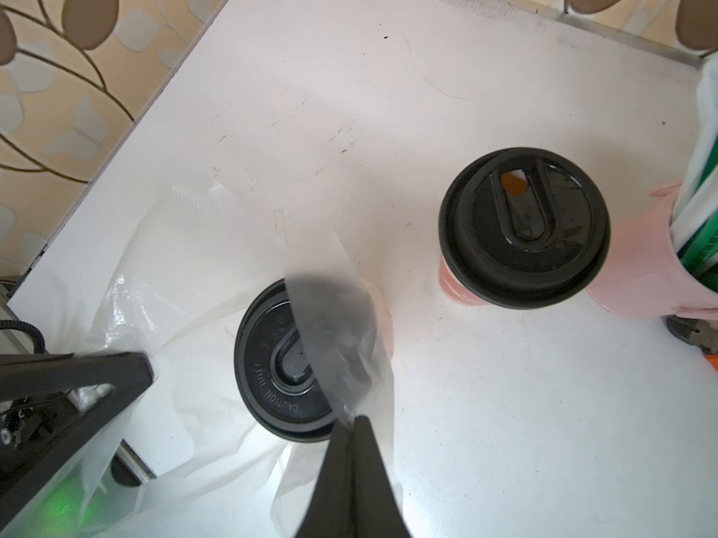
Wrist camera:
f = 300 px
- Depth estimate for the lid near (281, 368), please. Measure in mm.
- It's about 173 millimetres away.
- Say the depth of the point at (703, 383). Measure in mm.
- It's roughly 290 millimetres from the lens.
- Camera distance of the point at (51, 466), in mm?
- 129 millimetres or so.
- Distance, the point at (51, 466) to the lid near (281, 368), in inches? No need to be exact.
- approx 4 inches
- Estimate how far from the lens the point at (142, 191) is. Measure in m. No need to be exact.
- 0.42 metres.
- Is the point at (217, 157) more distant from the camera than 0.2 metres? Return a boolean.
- True
